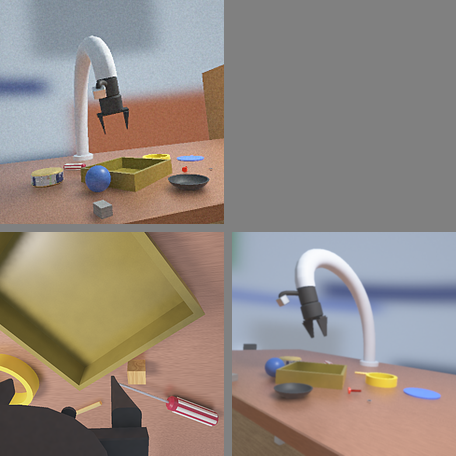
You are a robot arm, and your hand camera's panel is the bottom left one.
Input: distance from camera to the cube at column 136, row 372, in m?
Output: 0.253 m
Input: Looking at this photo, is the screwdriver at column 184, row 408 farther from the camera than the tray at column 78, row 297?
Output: yes
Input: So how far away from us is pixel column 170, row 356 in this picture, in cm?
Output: 26.1 cm
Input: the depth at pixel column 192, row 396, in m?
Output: 0.299 m
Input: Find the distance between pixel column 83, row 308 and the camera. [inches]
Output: 9.2 in
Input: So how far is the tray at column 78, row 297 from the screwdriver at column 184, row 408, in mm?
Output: 210 mm
